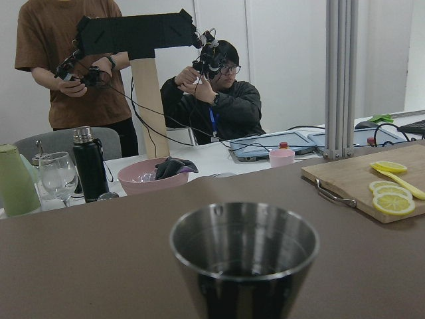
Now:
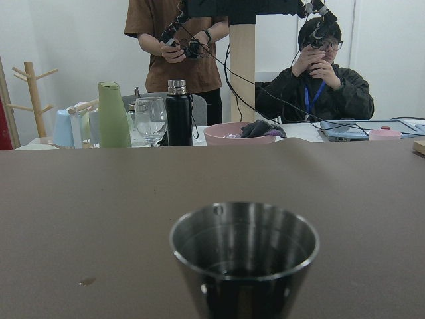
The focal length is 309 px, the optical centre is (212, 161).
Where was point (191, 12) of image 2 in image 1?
[87, 49]
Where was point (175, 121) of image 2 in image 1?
[86, 170]
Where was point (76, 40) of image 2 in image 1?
out of view
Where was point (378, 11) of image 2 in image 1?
[267, 27]
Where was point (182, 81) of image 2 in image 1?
[88, 128]
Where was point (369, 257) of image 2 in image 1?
hidden
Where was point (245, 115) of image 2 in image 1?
[159, 145]
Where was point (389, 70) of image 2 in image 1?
[283, 78]
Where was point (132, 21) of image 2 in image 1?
[23, 55]
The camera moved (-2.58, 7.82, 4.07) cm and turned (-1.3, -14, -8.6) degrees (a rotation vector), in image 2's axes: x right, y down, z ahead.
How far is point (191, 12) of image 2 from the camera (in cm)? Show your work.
Match in image 1: (87, 49)
Lens distortion: small
Without the rotation = (87, 49) rotated by (1.3, 14, 8.6) degrees = (185, 37)
Disparity in y = 37 - 12 = 25 px
Pixels from centre = 37 - 161 = -124 px
Depth = (focal length · move down - pixels from centre · move ahead) / disparity = (309 · 7.82 - (-124) · 4.07) / 25 = (2416.38 - (-504.68)) / 25 = 2921.06 / 25 = 116.8 cm
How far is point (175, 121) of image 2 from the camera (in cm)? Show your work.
Match in image 1: (86, 170)
Lens distortion: small
Without the rotation = (86, 170) rotated by (1.3, 14, 8.6) degrees = (168, 150)
Disparity in y = 150 - 121 = 29 px
Pixels from centre = 150 - 161 = -11 px
Depth = (focal length · move down - pixels from centre · move ahead) / disparity = (309 · 7.82 - (-11) · 4.07) / 29 = (2416.38 - (-44.77)) / 29 = 2461.15 / 29 = 84.9 cm
